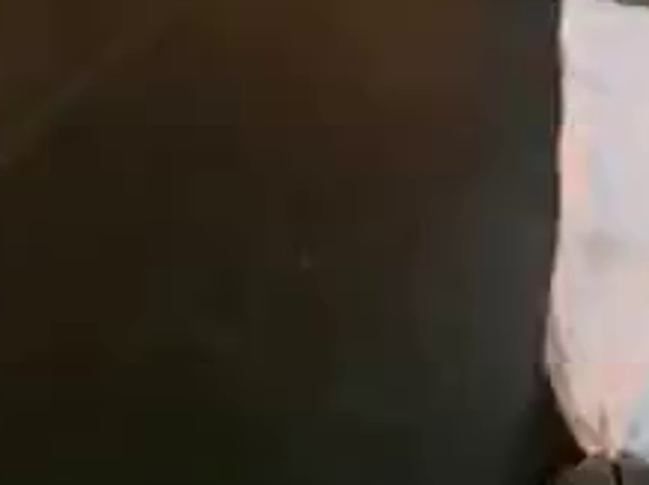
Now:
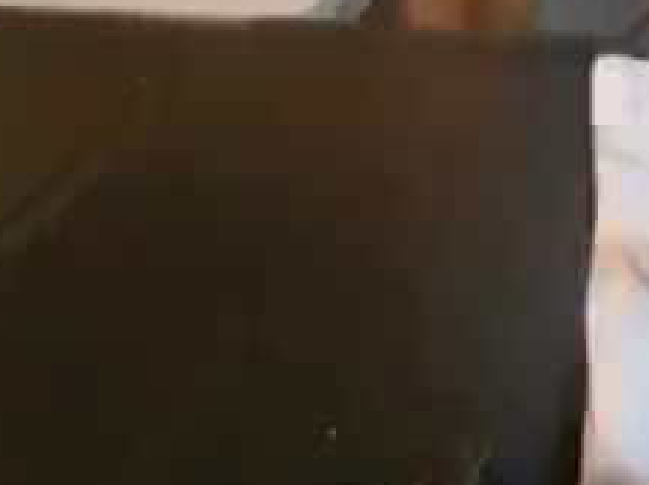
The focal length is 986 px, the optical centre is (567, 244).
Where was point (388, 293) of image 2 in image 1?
[345, 173]
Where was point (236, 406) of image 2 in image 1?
[225, 241]
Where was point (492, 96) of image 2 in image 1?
[446, 25]
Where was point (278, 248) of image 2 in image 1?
[258, 131]
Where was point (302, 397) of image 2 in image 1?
[275, 240]
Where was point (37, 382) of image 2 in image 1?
[70, 211]
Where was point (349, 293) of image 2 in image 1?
[315, 170]
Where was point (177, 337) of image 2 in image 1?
[178, 190]
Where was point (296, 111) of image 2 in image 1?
[276, 21]
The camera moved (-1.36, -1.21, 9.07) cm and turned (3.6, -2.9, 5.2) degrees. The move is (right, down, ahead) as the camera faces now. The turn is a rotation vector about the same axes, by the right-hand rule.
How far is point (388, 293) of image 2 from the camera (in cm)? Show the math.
Same point in image 1: (345, 173)
Lens distortion: small
Without the rotation = (345, 173) rotated by (-3.6, 2.9, -5.2) degrees = (395, 253)
Disparity in y = 253 - 293 = -40 px
Pixels from centre = 253 - 244 = 9 px
Depth = (focal length * move down - pixels from centre * move ahead) / disparity = (986 * (-1.21) - 9 * 9.07) / (-40) = (-1193.06 - 81.63) / (-40) = -1274.69 / (-40) = 31.9 cm
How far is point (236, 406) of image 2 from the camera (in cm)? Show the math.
Same point in image 1: (225, 241)
Lens distortion: small
Without the rotation = (225, 241) rotated by (-3.6, 2.9, -5.2) degrees = (283, 331)
Disparity in y = 331 - 406 = -75 px
Pixels from centre = 331 - 244 = 87 px
Depth = (focal length * move down - pixels from centre * move ahead) / disparity = (986 * (-1.21) - 87 * 9.07) / (-75) = (-1193.06 - 789.09) / (-75) = -1982.15 / (-75) = 26.4 cm
